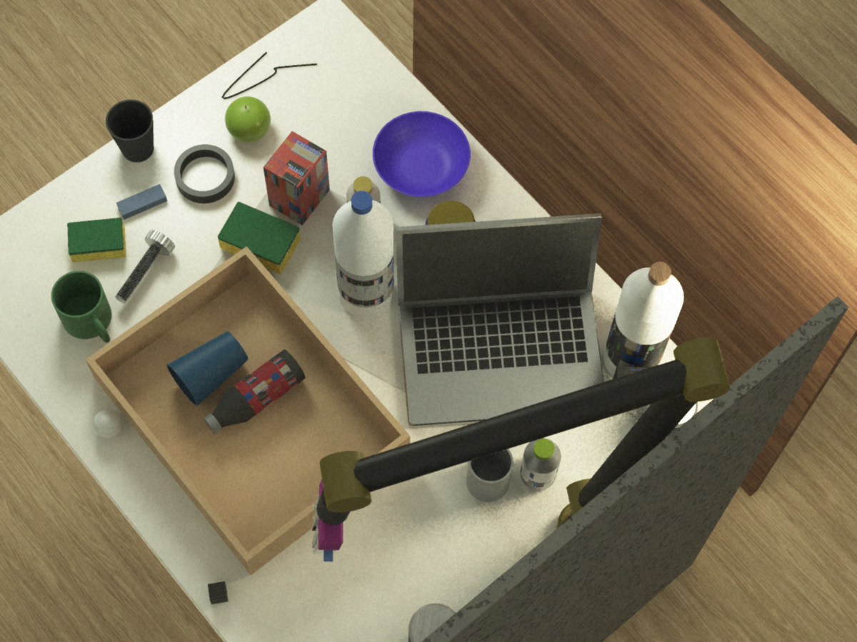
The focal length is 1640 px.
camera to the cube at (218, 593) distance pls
236 cm
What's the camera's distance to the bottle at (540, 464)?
238 cm
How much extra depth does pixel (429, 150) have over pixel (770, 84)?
43 cm
